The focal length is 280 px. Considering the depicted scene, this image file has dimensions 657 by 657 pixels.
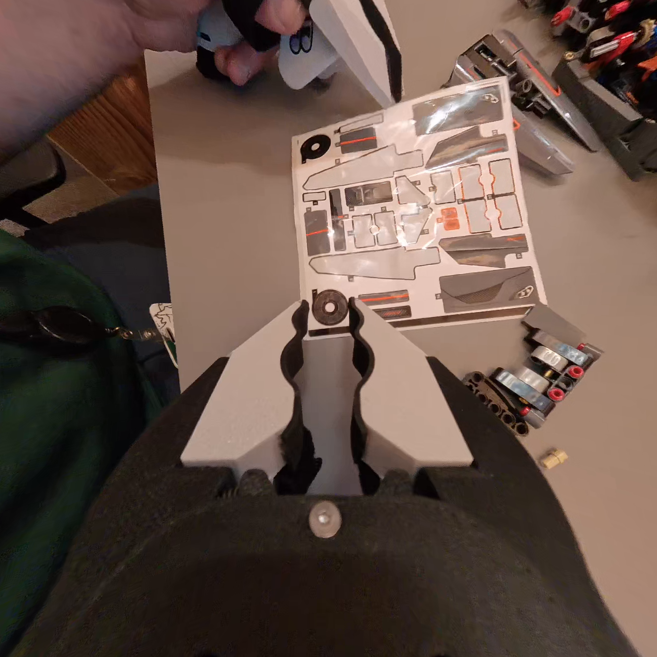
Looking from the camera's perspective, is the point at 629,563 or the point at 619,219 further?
the point at 619,219

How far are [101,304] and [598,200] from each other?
1.232ft

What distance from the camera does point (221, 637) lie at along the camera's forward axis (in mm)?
37

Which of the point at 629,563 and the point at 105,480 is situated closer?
the point at 629,563

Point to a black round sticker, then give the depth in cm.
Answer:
[329, 307], 18.0 cm

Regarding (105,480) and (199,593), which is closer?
(199,593)

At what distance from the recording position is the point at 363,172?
0.658 ft

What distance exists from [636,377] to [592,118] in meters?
0.17

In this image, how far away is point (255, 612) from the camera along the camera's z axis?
1.55 inches

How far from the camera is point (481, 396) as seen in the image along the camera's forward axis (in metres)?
0.15

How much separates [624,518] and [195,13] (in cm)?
38.5

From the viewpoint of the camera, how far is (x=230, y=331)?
0.18 m

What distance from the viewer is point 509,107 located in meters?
0.18

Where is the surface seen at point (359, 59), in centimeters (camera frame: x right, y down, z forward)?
(1.8, -15.3, 15.7)

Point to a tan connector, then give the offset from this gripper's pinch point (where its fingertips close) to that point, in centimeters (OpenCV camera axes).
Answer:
(553, 458), offset (11.7, 8.3, -0.9)

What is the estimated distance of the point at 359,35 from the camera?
0.497 ft

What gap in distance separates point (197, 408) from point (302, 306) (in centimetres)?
6.3

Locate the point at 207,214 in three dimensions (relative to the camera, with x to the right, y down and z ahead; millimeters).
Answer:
(-90, -85, 206)

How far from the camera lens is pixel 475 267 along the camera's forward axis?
17.7 cm
